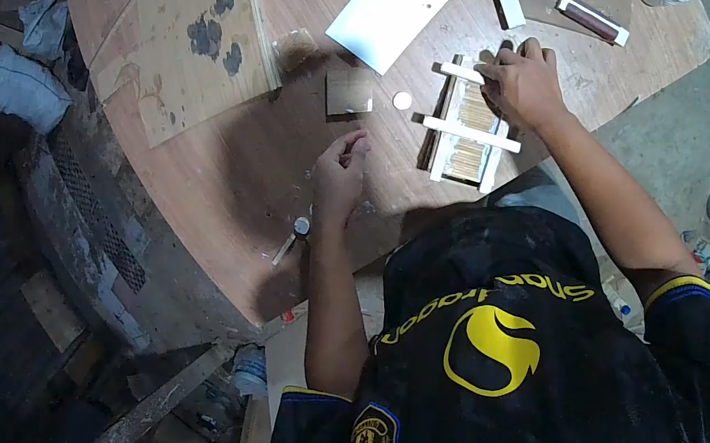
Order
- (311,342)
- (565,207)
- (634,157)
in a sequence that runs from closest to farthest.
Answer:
(311,342) → (565,207) → (634,157)

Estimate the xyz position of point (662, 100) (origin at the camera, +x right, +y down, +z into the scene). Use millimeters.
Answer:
(1270, -522, 978)

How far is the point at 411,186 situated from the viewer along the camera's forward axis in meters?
0.594

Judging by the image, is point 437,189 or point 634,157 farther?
point 634,157

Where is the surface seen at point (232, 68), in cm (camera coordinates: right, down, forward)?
(-23.9, -26.8, 56.9)

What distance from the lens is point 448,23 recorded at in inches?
18.57

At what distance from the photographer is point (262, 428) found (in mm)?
1960

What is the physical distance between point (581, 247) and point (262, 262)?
2.016 ft

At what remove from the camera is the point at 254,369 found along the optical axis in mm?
1746

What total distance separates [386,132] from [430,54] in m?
0.149

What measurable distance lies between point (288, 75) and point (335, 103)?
101mm

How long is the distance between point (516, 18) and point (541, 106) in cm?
17.5

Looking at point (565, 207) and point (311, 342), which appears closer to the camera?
point (311, 342)

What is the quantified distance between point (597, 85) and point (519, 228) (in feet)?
0.981

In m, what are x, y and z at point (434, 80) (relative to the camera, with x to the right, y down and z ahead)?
(0.119, -0.226, 0.515)

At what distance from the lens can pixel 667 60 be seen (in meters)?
0.389

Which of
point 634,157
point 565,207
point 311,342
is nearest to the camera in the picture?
point 311,342

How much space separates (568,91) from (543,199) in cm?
20.9

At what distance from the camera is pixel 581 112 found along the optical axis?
0.475 m

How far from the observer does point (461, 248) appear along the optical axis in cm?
42.7

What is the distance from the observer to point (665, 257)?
245 millimetres

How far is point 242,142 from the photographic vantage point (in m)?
0.634
